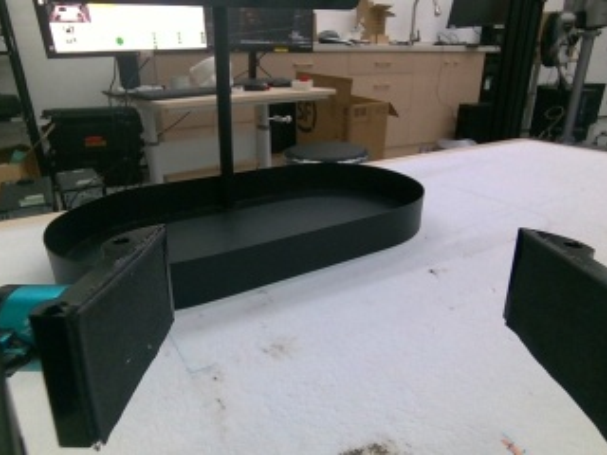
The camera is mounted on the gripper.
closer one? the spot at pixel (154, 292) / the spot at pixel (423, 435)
spot at pixel (154, 292)
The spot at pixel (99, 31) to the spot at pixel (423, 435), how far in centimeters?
170.3
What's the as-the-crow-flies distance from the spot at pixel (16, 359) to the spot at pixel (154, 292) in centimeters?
2.7
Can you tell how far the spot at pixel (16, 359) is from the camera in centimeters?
6.8
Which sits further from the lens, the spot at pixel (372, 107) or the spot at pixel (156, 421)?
spot at pixel (372, 107)
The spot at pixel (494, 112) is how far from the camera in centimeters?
149.5
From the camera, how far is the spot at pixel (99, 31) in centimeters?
145.6
